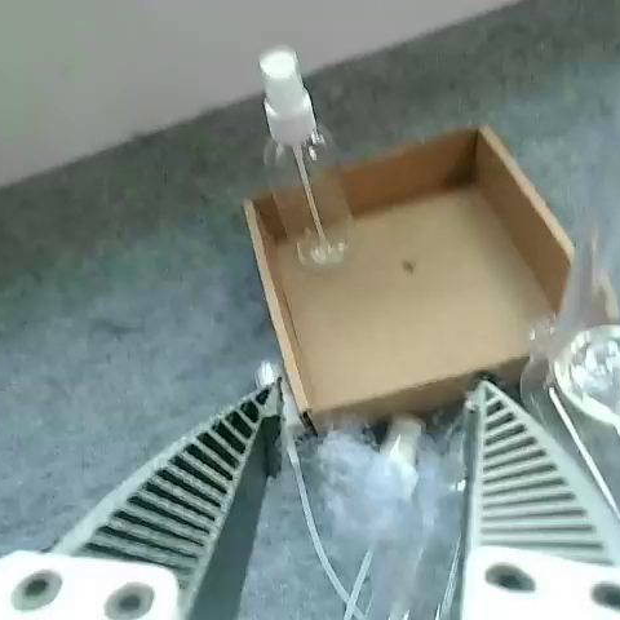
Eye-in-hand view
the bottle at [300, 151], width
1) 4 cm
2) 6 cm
1)
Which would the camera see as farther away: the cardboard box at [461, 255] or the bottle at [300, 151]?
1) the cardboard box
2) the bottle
1)
